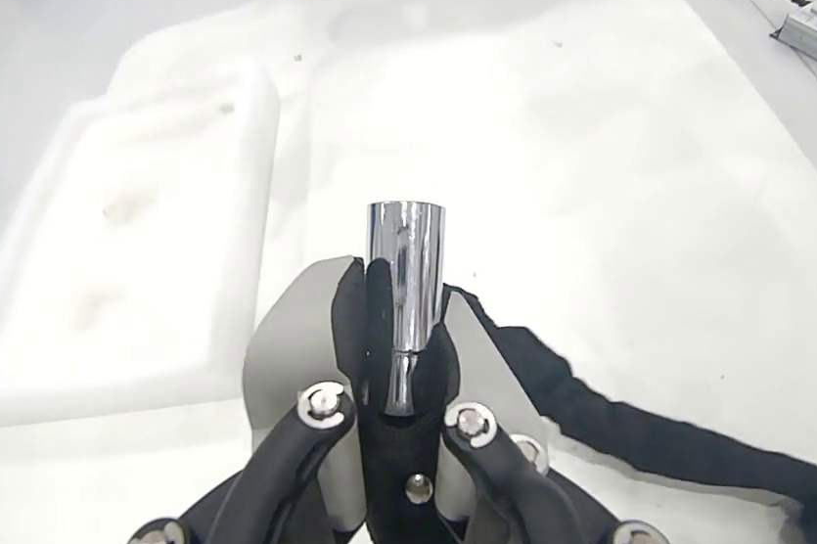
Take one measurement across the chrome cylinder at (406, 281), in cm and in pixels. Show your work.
Actual size ≈ 4.9 cm
Edge pixels: (406, 201), (406, 414)
Apparent size = 414 - 201 = 213 px
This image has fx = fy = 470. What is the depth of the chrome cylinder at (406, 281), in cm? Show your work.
Depth = focal length · actual size / apparent size = 470 · 4.9 / 213 = 10.8 cm
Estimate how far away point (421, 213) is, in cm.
11.0
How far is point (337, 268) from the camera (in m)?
0.114
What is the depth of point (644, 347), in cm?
25.7
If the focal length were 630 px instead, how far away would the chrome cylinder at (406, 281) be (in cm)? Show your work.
Depth = focal length · actual size / apparent size = 630 · 4.9 / 213 = 14.5 cm
